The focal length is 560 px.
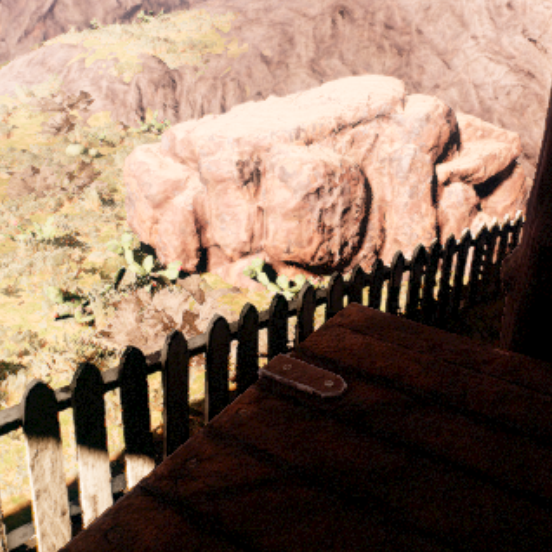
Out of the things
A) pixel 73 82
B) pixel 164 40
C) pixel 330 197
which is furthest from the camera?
pixel 164 40

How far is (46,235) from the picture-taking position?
255 inches

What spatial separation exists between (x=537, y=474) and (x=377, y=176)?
5355 mm

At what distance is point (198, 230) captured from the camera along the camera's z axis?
603 centimetres

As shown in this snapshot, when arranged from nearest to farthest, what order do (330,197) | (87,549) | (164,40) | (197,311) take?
(87,549) → (197,311) → (330,197) → (164,40)

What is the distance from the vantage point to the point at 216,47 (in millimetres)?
14744

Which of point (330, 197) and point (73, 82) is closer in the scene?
point (330, 197)

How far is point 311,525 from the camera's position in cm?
106

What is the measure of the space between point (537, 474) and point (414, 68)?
12.7 m

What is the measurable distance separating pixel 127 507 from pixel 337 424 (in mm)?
465

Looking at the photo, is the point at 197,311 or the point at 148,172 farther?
the point at 148,172

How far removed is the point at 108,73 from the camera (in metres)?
13.7

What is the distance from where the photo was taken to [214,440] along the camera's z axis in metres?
1.26

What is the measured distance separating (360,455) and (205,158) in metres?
5.14

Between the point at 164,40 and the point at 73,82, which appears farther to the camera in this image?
the point at 164,40

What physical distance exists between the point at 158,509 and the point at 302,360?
22.2 inches

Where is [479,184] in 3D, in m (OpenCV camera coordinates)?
(2.63, -1.18, 6.79)

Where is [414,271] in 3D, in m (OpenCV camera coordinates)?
(1.18, -0.05, 4.62)

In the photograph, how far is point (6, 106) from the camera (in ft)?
43.4

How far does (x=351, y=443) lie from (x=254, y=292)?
471 centimetres

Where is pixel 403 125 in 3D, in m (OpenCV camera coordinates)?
(1.53, -1.79, 6.32)

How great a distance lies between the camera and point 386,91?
651cm

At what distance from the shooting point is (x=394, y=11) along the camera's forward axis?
13338 mm
